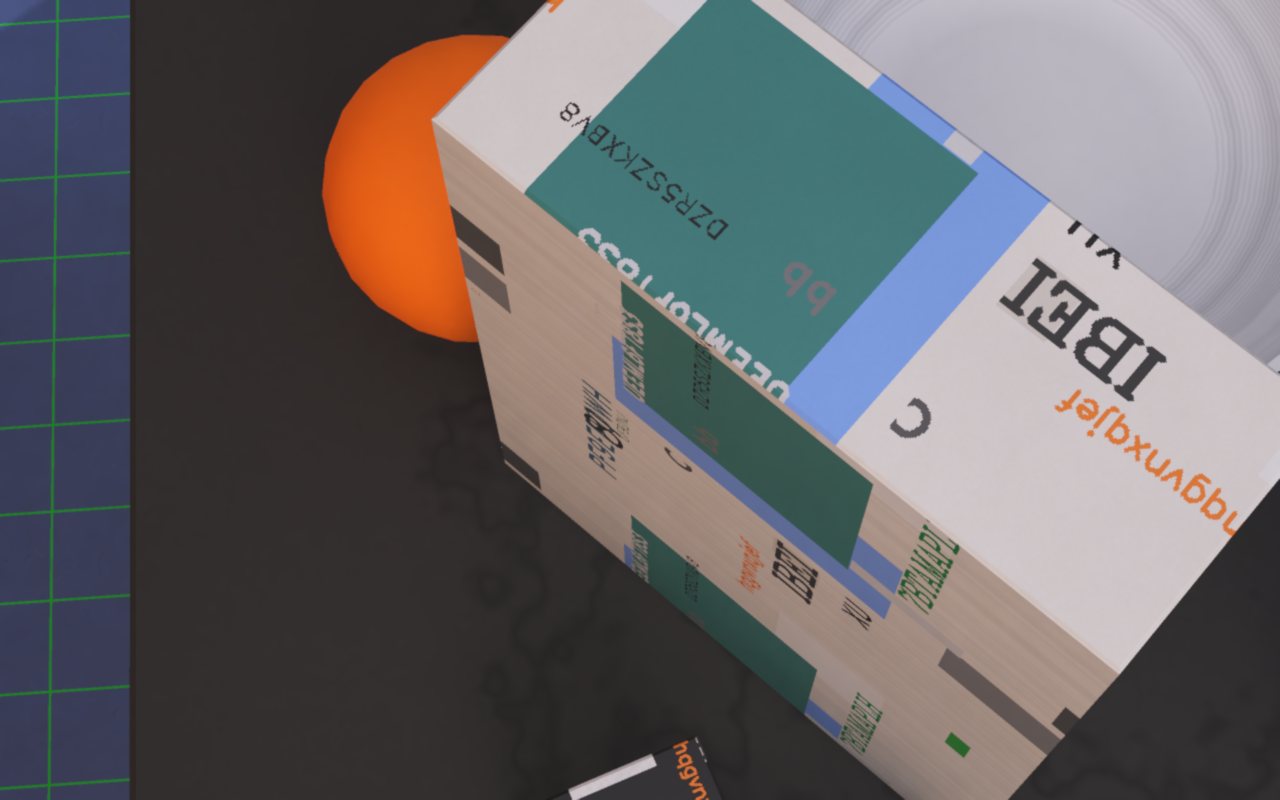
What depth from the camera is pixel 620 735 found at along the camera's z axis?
578 mm

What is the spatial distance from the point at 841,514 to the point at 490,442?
200 millimetres

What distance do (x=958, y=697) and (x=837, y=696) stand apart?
0.079 m

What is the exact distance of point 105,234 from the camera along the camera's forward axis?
1.589 meters

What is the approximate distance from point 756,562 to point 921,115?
0.397 feet

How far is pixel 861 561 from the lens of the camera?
1.417 ft

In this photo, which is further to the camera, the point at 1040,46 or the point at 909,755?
the point at 1040,46

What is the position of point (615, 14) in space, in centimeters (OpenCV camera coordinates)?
(-0.4, -6.8, 41.2)

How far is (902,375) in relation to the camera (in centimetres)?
39.1

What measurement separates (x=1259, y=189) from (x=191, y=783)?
311mm

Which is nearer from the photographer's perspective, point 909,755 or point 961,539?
point 961,539

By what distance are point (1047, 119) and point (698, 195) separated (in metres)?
0.248

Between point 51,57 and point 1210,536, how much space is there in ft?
4.501

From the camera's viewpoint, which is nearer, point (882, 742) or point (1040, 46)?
point (882, 742)

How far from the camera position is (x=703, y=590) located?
54.9cm

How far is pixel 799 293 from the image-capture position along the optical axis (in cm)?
39.5

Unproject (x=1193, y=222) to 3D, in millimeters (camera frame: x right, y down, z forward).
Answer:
(145, -46, 616)

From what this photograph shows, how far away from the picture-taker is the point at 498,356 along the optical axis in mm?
512

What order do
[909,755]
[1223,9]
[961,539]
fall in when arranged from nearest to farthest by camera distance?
1. [961,539]
2. [909,755]
3. [1223,9]

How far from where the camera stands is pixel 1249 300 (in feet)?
1.953

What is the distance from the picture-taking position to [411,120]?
21.89 inches

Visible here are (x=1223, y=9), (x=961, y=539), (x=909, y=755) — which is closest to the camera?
(x=961, y=539)

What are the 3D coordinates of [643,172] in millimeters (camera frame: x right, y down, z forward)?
(1, -39, 403)
